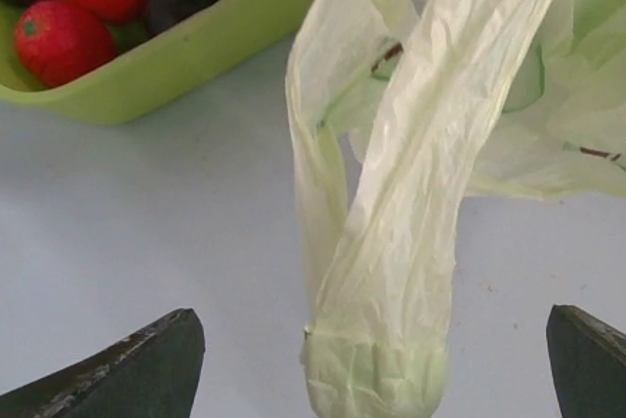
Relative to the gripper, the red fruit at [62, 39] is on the left.
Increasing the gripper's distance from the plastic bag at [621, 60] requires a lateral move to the left.
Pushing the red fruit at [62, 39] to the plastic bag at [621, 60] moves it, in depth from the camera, closer
